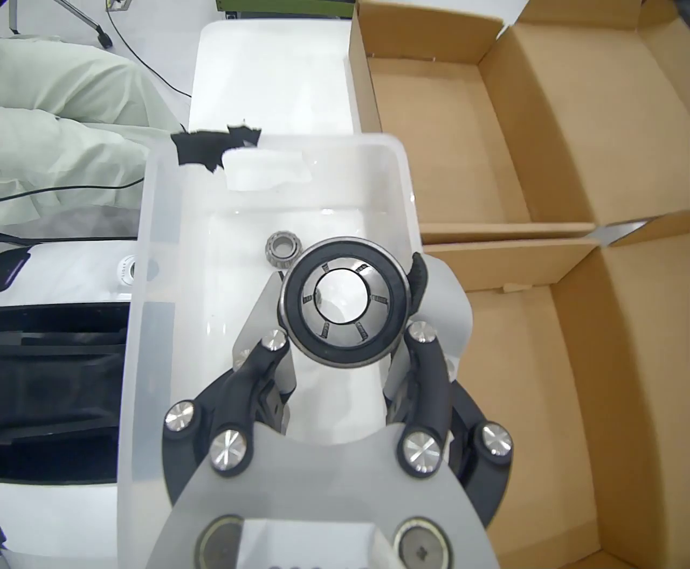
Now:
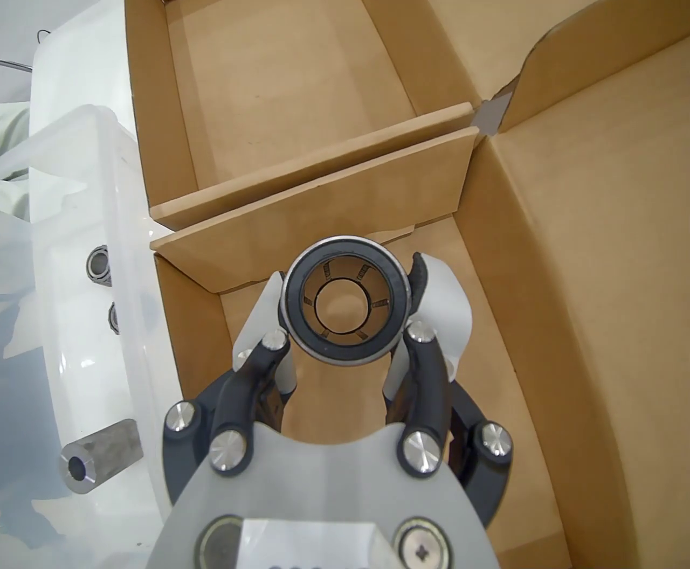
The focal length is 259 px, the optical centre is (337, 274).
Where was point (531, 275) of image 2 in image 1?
[612, 332]
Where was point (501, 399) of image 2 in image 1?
[567, 415]
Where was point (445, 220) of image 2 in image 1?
[541, 287]
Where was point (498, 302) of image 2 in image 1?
[574, 348]
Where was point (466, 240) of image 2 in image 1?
[555, 304]
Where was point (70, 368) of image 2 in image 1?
[210, 333]
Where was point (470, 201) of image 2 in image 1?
[570, 280]
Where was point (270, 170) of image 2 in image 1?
[489, 228]
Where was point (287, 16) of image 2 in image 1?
[450, 114]
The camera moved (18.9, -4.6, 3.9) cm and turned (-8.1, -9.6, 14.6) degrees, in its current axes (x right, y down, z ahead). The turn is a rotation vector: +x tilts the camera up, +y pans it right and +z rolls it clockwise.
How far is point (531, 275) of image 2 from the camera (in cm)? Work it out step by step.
Match in image 1: (612, 332)
Lens distortion: too large to triangulate
Depth ≈ 13.8 cm
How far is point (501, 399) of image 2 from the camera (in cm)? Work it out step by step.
Match in image 1: (567, 415)
Lens distortion: too large to triangulate
Depth ≈ 18.0 cm
